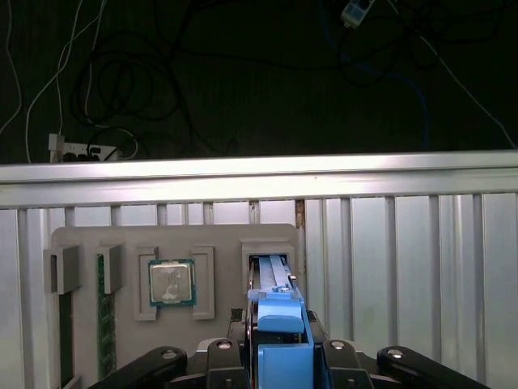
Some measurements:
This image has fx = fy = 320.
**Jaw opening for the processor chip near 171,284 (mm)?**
38 millimeters

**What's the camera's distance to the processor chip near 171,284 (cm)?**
25.6 centimeters

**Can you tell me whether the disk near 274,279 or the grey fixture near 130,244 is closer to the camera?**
The disk

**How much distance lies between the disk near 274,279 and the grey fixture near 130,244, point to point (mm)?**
146 millimeters

